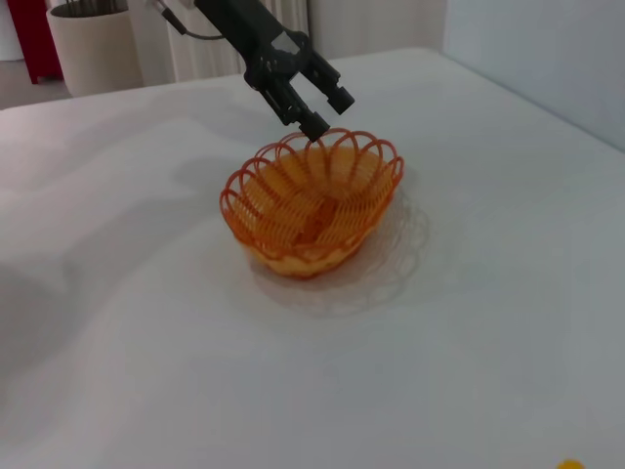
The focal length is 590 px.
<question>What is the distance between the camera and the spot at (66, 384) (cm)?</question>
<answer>34.2 cm</answer>
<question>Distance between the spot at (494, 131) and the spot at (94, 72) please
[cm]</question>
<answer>147.2 cm</answer>
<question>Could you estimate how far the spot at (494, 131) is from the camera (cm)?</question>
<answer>60.3 cm</answer>
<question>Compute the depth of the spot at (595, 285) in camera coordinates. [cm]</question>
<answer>39.3 cm</answer>
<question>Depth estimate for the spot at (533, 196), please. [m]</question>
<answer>0.491 m</answer>
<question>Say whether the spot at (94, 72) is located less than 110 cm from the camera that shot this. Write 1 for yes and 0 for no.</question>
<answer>0</answer>
